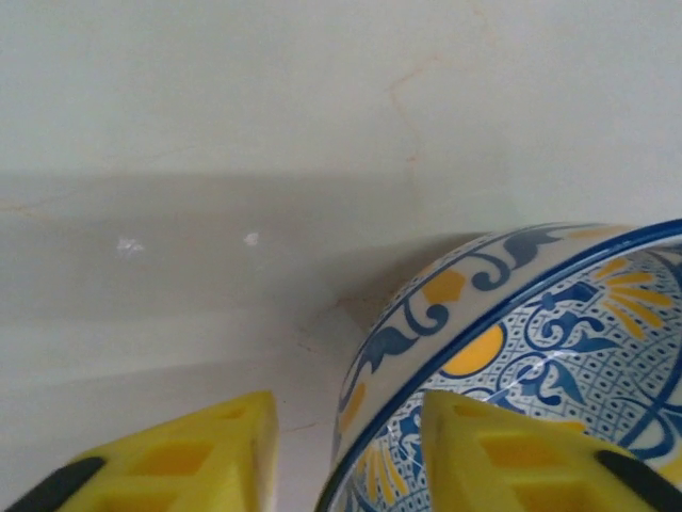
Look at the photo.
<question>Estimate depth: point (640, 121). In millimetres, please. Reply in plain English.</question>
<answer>I'd say 115 millimeters.</answer>
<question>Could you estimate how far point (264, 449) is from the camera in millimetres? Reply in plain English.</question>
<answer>Its depth is about 83 millimeters.</answer>
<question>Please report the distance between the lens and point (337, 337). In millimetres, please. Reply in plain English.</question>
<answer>Depth: 125 millimeters.</answer>
